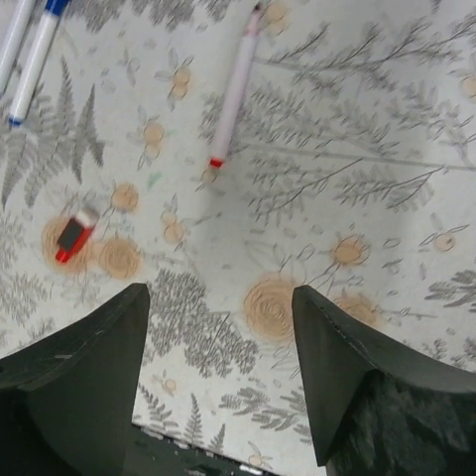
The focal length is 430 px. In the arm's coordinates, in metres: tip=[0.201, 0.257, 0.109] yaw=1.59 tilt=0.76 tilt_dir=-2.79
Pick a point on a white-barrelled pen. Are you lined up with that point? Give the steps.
White-barrelled pen: at (3, 66)
Where the gripper would land, going straight down: (277, 246)
Gap right in the image ~ -0.175 m
Gap up in the image ~ 0.110 m
Image right, in the arm's axes = (cos(yaw), sin(yaw)) = (cos(1.59), sin(1.59)) = (-0.019, 1.000)
Image up, in the arm's axes = (-sin(yaw), cos(yaw)) = (-1.000, -0.019)
Move = gap right * image right + gap up * image up = -0.175 * (-0.019, 1.000) + 0.110 * (-1.000, -0.019) = (-0.107, -0.177) m
New position = tip + move = (0.201, 0.257) + (-0.107, -0.177) = (0.094, 0.080) m
Distance to move = sqrt((-0.107)**2 + (-0.177)**2) = 0.207 m
Lined up (within 0.02 m)? 0.207 >= 0.02, so no
